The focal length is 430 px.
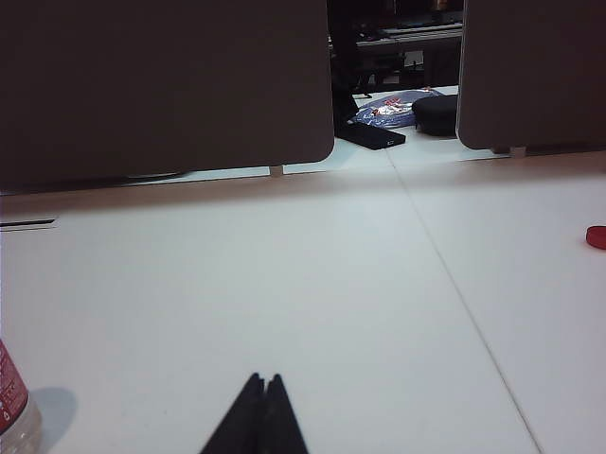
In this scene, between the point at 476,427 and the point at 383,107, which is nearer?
the point at 476,427

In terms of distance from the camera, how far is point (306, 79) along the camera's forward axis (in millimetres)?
639

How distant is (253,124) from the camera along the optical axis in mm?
673

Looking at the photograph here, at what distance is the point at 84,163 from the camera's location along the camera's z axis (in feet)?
2.34

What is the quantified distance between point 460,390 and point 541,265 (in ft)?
0.63

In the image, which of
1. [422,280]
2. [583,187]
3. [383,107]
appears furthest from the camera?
[383,107]

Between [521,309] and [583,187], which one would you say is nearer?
[521,309]

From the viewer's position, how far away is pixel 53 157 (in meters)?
0.71

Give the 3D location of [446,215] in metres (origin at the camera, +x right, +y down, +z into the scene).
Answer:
(0.173, -0.013, 0.540)

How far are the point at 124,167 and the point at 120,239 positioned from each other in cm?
20.3

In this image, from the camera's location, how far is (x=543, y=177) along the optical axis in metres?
0.62

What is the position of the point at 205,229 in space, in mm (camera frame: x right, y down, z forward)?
(-134, 5, 564)

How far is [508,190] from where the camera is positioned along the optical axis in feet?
1.94

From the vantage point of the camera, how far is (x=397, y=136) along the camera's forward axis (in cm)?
84.3

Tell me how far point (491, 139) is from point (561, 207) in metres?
0.19

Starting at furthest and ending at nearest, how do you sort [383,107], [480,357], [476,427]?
1. [383,107]
2. [480,357]
3. [476,427]

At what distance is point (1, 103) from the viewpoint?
2.187 ft

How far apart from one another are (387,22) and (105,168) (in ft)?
9.93

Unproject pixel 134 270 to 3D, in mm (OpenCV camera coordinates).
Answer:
(-195, 50, 485)

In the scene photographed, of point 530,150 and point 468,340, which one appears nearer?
point 468,340

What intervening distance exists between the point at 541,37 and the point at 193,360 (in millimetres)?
617

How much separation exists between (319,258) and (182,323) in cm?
15.8

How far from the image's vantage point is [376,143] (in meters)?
0.83
